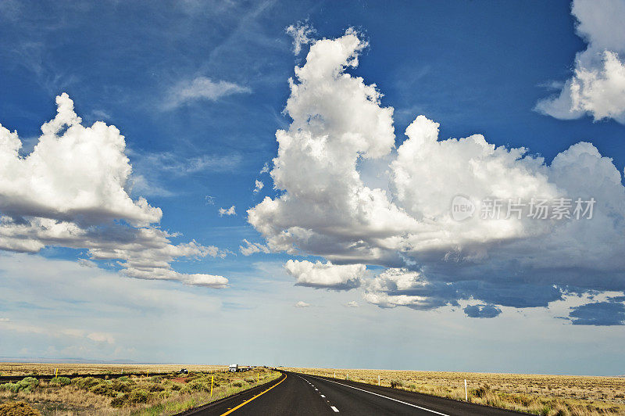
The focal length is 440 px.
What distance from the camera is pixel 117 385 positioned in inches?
1351

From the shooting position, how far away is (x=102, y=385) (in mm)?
33406

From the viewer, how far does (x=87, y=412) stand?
21.5m

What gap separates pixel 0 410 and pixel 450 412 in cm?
1496

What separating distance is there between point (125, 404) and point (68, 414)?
6.63 meters

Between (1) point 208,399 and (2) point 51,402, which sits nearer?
(1) point 208,399

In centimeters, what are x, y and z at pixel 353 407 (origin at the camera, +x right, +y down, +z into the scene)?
(165, 799, 1755)

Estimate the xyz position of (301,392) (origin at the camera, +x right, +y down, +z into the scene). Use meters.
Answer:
(-0.66, 11.51, 27.31)

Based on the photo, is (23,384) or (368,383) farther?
(368,383)

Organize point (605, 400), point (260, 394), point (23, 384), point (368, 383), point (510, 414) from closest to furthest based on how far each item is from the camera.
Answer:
1. point (510, 414)
2. point (260, 394)
3. point (23, 384)
4. point (605, 400)
5. point (368, 383)

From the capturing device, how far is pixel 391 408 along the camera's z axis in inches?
668

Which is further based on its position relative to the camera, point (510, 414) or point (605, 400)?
point (605, 400)

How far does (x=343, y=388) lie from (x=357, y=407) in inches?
698

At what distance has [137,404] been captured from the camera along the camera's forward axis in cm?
2531

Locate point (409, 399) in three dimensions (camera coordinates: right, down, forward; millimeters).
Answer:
(5099, 10054, 22891)

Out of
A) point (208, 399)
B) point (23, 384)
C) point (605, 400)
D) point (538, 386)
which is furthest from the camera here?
point (538, 386)

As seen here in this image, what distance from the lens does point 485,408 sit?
19.4 m

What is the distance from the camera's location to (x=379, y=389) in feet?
115

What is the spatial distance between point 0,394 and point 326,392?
1989cm

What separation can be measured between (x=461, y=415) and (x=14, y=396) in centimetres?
2632

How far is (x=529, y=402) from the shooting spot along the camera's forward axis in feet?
73.3

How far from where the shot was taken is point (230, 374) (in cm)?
6669

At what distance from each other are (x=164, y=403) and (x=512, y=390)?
150 ft
